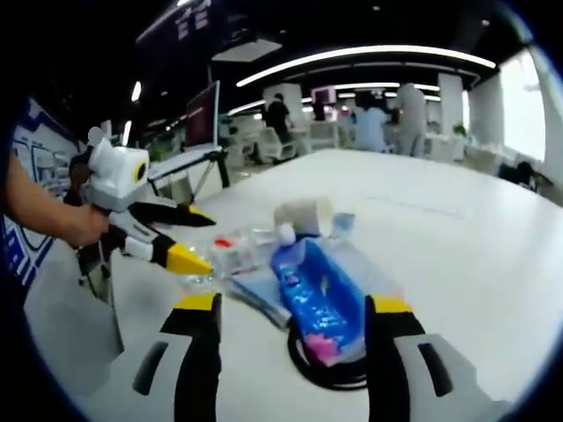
Operator: The blue packet at column 312, row 294 — depth?
Robot: Around 183mm
Operator: Any idea how far the spot at column 408, row 289 is from the blue packet at column 312, row 294?
Robot: Around 127mm
Operator: What distance is the spot at column 297, row 310 from the camera at?
Robot: Around 170mm
